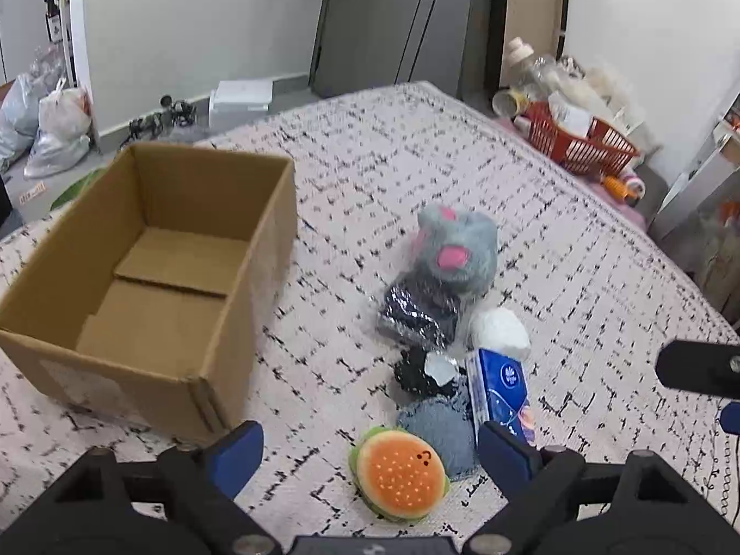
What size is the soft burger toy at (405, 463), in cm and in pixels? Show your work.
Actual size ≈ 4.9 cm
Edge pixels: (367, 502), (427, 443)
Size in the image = √((427 − 367)² + (502 − 443)²) = 84 px
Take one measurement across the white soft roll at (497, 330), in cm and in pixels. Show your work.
Actual size ≈ 4.8 cm
Edge pixels: (470, 322), (529, 339)
Size in the image = √((529 − 470)² + (339 − 322)²) = 61 px
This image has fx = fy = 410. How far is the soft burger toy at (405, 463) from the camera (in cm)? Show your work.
Depth = focal length × actual size ÷ size in the image = 410 × 4.9 ÷ 84 = 23.9 cm
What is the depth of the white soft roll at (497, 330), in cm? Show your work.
Depth = focal length × actual size ÷ size in the image = 410 × 4.8 ÷ 61 = 32.3 cm
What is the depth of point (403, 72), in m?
1.180
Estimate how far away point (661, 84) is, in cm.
65.8
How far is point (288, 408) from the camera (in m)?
0.268
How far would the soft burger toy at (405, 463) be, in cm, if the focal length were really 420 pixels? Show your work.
Depth = focal length × actual size ÷ size in the image = 420 × 4.9 ÷ 84 = 24.5 cm
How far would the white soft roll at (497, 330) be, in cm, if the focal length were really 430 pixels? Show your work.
Depth = focal length × actual size ÷ size in the image = 430 × 4.8 ÷ 61 = 33.8 cm
